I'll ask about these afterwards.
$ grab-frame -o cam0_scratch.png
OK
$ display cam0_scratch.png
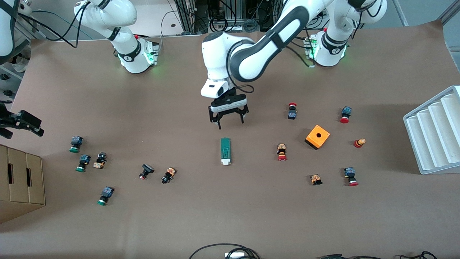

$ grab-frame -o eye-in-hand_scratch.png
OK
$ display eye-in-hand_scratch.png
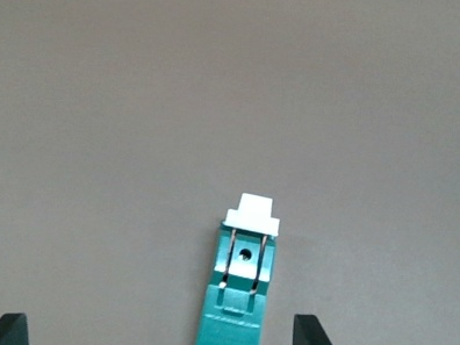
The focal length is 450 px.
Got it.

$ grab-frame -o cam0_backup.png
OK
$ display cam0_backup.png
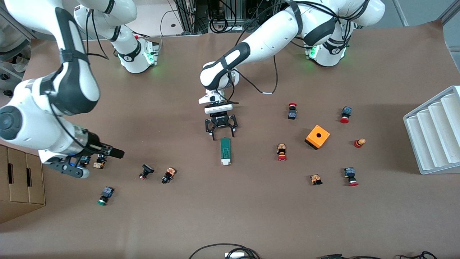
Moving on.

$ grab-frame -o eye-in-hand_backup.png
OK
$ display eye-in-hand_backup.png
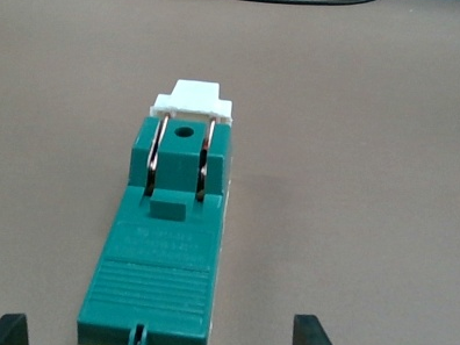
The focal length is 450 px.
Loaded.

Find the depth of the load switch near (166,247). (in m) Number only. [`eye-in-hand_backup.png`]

0.170

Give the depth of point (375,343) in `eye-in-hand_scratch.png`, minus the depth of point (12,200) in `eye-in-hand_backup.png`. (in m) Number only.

0.119

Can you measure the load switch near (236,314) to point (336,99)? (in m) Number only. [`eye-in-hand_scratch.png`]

0.223

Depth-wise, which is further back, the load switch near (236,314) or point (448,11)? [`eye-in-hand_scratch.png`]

point (448,11)

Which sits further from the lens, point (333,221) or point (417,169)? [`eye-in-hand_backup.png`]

point (417,169)

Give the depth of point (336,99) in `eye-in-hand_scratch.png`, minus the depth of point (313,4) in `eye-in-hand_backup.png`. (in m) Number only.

-0.093

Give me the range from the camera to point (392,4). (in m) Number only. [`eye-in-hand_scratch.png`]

0.479

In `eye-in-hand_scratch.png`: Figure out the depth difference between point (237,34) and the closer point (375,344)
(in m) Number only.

0.105

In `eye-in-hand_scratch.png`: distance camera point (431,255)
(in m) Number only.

0.375

